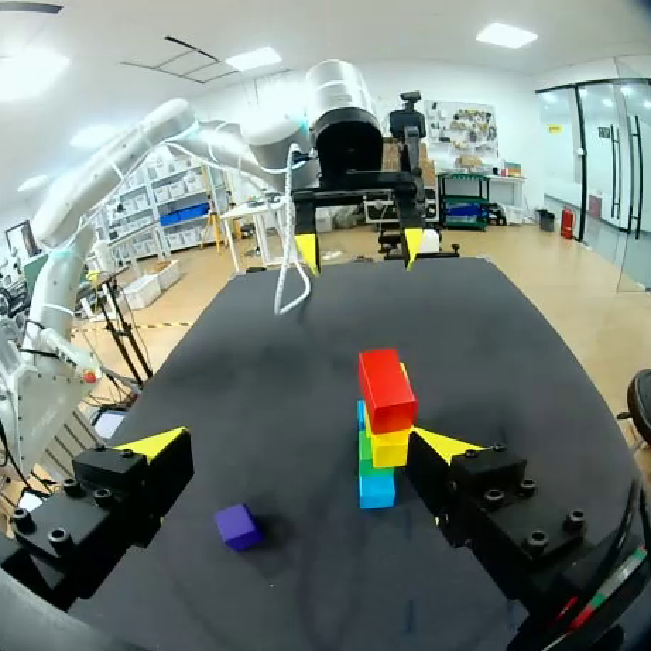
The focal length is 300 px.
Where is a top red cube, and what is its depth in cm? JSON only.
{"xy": [387, 391], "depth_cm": 19.7}
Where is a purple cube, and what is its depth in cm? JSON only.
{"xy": [239, 533], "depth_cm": 19.6}
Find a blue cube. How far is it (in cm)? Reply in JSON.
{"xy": [377, 487], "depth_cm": 21.9}
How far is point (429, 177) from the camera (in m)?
3.187
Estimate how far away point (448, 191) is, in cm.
353.1
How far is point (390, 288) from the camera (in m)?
0.585
